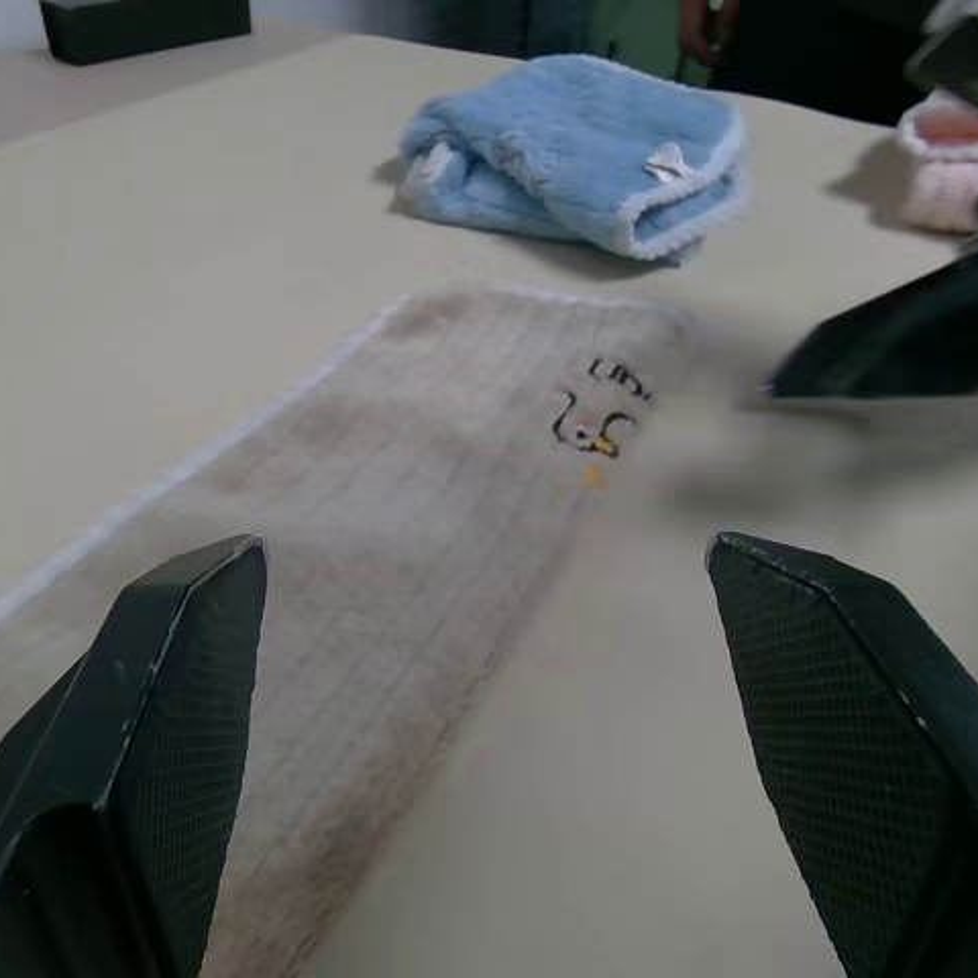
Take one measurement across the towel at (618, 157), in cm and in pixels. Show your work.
Actual span ≈ 16.3 cm
Edges: (413, 120), (745, 181)
Apparent span = √((745 − 413)² + (181 − 120)²) = 338 px
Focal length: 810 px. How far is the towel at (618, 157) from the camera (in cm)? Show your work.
Distance from the camera = focal length × actual span / apparent span = 810 × 16.3 / 338 = 39.1 cm
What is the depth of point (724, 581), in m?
0.099
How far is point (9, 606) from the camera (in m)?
0.186
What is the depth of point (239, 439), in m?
0.238
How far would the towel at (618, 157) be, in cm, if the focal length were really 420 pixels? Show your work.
Distance from the camera = focal length × actual span / apparent span = 420 × 16.3 / 338 = 20.3 cm
